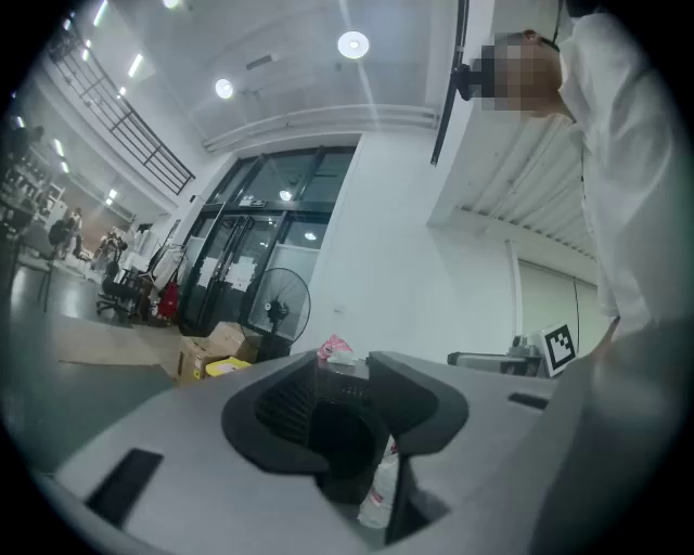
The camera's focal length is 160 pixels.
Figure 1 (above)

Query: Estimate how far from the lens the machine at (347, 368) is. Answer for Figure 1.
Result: The depth is 85 cm.
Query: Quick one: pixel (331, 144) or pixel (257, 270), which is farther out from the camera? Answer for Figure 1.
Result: Pixel (331, 144) is deeper.
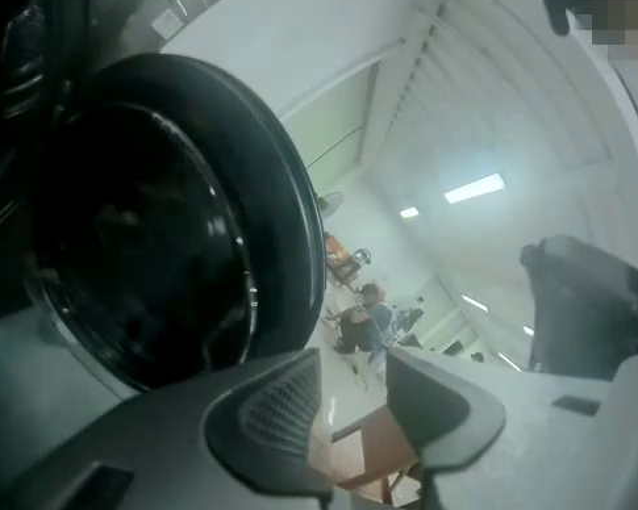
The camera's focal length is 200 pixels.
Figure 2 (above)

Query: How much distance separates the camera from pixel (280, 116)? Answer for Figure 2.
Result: The camera is 161 cm from pixel (280, 116).
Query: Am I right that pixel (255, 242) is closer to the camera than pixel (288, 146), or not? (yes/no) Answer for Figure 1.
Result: Yes.
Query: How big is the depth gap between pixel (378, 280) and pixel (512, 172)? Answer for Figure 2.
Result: 454 cm, approximately.
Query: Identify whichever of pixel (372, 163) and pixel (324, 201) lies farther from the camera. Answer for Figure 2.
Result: Probably pixel (372, 163).
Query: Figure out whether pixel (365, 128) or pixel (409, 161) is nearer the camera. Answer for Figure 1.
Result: Looks like pixel (409, 161).
